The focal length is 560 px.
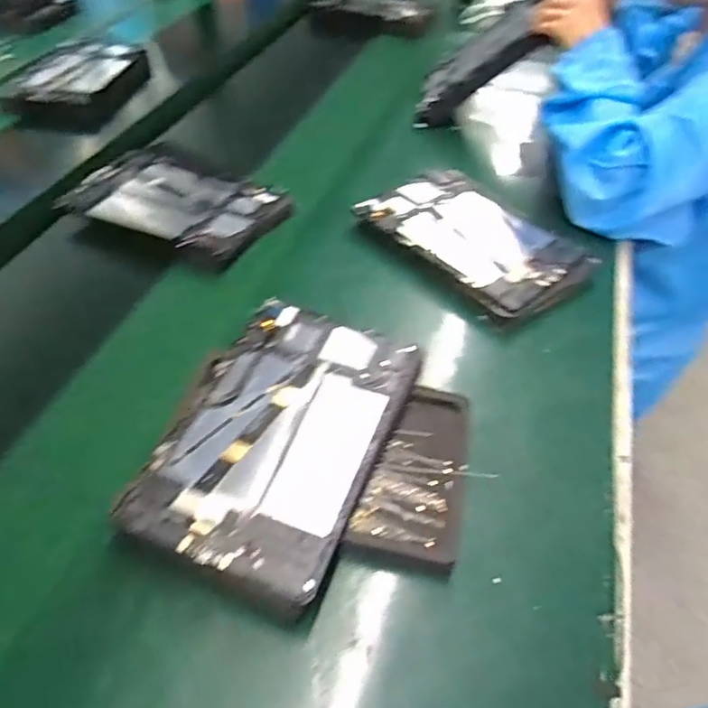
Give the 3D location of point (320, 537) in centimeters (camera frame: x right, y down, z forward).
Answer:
(-2.3, 12.5, 38.1)

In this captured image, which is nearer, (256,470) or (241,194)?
(256,470)

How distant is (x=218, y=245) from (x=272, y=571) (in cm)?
38.9

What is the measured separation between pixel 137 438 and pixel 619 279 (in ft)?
1.85

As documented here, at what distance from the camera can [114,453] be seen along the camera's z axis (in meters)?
0.54

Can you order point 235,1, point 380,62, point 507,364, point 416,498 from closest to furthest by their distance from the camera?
1. point 416,498
2. point 507,364
3. point 380,62
4. point 235,1

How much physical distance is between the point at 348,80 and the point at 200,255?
0.81 metres

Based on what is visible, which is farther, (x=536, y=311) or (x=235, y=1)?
(x=235, y=1)

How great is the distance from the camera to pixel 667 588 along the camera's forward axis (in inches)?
45.51

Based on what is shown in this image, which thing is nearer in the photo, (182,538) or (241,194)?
(182,538)

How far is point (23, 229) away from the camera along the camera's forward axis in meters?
0.67

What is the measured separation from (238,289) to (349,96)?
2.649 feet

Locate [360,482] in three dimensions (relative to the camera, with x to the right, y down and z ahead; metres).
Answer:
(0.005, 0.094, 0.412)

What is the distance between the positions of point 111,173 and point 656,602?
1.25 meters

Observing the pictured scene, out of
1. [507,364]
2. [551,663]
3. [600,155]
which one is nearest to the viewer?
[551,663]

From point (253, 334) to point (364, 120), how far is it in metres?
0.89

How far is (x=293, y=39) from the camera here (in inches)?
51.54

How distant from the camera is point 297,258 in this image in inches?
25.11

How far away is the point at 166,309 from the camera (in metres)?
0.60

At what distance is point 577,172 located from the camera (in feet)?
2.23

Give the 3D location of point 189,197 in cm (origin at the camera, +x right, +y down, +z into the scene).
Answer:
(-20.6, -19.6, 70.3)

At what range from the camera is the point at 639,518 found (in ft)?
4.07

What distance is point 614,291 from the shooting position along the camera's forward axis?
2.115 ft
